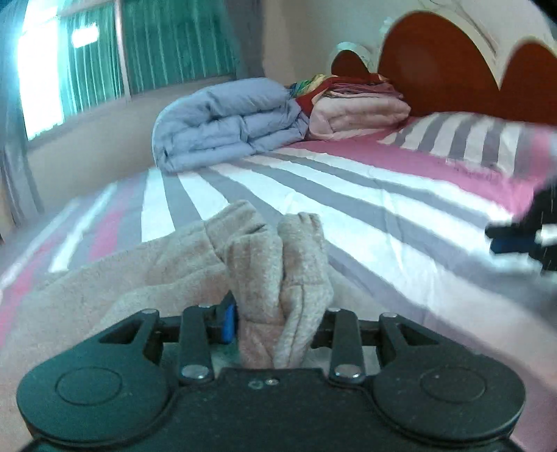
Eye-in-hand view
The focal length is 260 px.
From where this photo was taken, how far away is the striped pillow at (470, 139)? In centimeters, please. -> 50.7 cm
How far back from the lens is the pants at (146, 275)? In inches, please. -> 8.2 in
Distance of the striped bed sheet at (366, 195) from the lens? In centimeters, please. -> 34.7 cm
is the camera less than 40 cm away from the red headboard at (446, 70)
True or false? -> False
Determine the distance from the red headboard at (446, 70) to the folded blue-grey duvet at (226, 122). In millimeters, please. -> 909 mm
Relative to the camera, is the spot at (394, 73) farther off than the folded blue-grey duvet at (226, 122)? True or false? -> True
